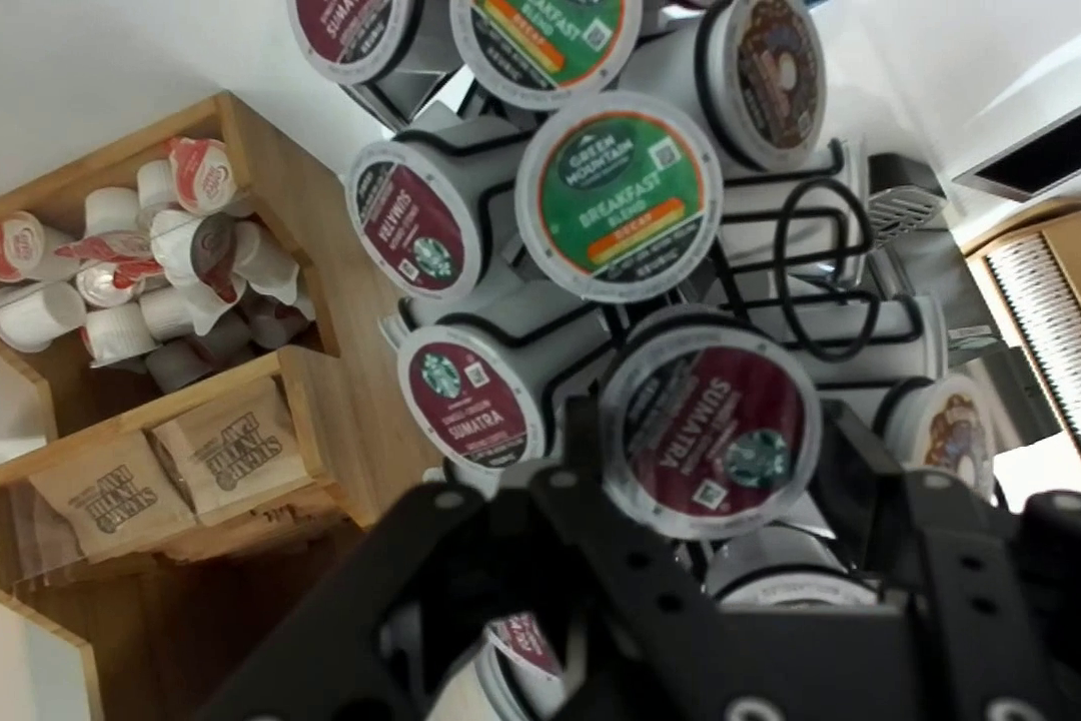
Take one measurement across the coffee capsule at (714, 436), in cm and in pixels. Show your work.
True size ≈ 4.7 cm
Edge pixels: (608, 377), (805, 487)
Apparent size = √((805 - 608)² + (487 - 377)²) = 226 px
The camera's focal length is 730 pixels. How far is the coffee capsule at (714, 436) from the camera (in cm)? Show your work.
Depth = focal length · true size / apparent size = 730 · 4.7 / 226 = 15.2 cm
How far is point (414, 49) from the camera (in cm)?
21.6
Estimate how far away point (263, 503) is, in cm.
33.2
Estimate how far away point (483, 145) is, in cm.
20.1
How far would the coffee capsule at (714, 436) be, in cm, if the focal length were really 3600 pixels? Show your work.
Depth = focal length · true size / apparent size = 3600 · 4.7 / 226 = 74.9 cm
